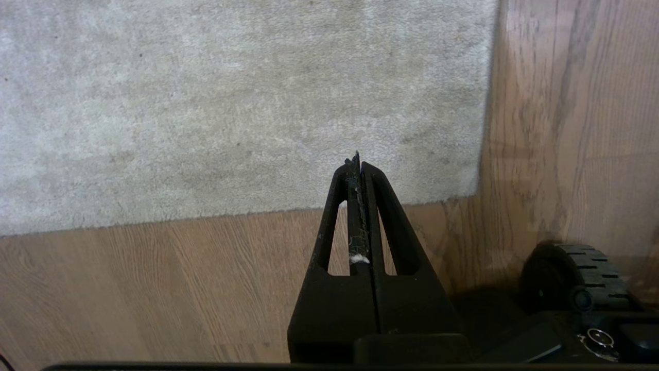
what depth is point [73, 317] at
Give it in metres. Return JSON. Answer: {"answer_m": 0.634}
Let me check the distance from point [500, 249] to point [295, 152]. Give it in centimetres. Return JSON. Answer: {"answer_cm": 36.3}
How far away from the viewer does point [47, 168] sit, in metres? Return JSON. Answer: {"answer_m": 0.499}
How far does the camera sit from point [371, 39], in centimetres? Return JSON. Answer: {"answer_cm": 40.9}
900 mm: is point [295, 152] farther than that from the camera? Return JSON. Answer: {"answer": false}
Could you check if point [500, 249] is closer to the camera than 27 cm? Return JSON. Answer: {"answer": false}
